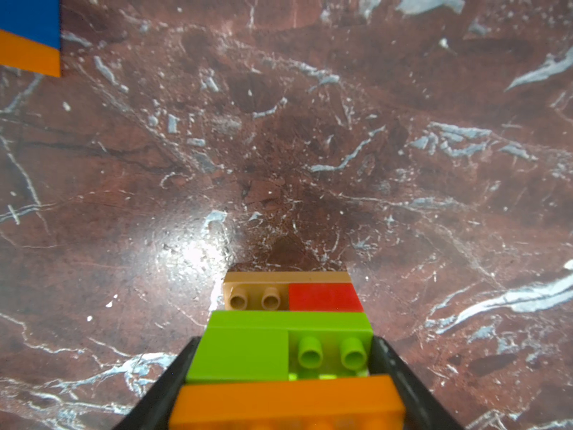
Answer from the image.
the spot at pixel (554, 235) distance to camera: 12.6 centimeters
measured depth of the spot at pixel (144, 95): 10.1 centimeters
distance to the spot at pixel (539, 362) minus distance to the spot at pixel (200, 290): 2.1 centimeters
